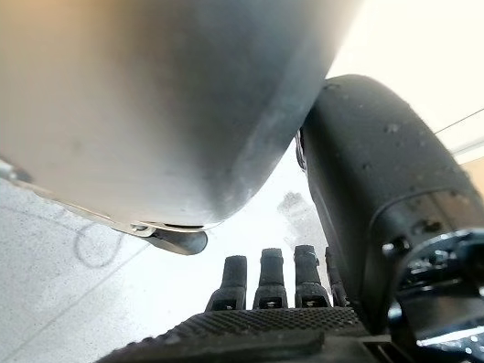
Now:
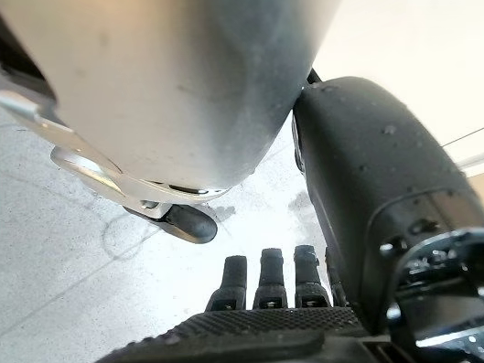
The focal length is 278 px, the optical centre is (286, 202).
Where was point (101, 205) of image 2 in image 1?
[84, 225]
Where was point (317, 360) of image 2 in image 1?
on the gripper
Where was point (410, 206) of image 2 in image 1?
on the gripper
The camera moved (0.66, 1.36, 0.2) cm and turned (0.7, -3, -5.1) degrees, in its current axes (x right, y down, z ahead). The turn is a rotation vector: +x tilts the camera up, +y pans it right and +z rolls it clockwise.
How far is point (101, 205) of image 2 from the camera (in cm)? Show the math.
Match in image 1: (84, 225)
Lens distortion: small
Without the rotation = (84, 225) rotated by (-0.7, 3, 5.1) degrees = (104, 211)
Parallax in y = 211 - 205 = 6 px, too small to triangulate
Depth by eye ≈ 64.5 cm
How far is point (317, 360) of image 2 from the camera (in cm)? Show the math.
Match in image 1: it moves with the camera, so can't triangulate
Depth by eye ≈ 4.8 cm
